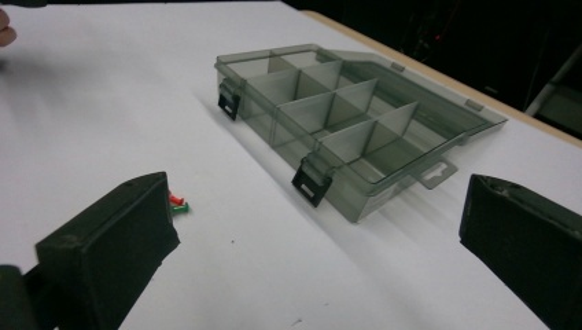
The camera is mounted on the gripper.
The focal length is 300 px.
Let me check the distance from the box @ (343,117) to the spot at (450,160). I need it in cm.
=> roughly 11.5 cm
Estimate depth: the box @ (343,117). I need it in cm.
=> roughly 26.5 cm
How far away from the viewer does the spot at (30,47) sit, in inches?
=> roughly 12.8 in
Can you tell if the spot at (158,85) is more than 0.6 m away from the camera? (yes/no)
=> no
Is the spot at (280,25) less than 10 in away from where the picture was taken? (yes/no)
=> no
